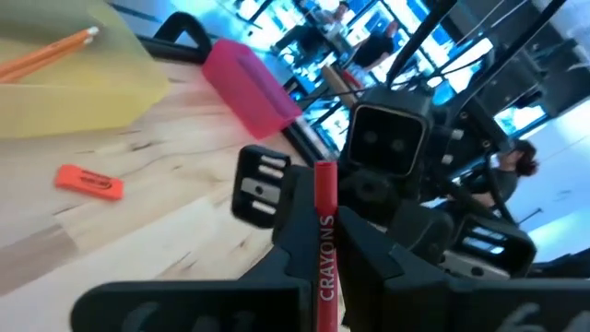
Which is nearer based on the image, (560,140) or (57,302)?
(57,302)

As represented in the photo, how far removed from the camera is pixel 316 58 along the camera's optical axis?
3418 millimetres

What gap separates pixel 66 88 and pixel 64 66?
0.11 metres

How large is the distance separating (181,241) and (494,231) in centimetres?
26.1

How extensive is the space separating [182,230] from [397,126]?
0.758ft

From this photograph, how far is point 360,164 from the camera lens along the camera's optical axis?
0.20 m

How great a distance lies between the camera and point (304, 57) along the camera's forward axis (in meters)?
3.48

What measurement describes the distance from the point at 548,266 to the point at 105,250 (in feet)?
2.33

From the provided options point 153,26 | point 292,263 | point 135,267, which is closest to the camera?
point 292,263

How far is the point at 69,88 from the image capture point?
218 mm

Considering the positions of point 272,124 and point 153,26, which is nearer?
point 272,124

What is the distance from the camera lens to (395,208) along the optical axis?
0.19 m

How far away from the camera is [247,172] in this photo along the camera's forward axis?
0.705 ft

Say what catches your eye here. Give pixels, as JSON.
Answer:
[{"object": "short red wax crayon", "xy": [324, 242]}]

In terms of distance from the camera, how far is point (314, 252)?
71 mm

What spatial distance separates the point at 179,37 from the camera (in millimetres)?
537

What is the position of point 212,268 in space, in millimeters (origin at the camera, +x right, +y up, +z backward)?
(-86, -101, -300)

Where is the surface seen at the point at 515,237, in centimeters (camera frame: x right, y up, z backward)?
(11.8, -3.7, -16.1)
